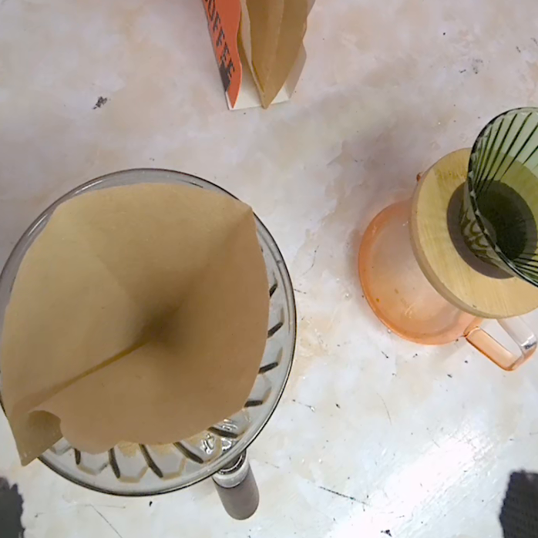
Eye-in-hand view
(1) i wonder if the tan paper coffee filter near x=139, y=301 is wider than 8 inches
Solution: No.
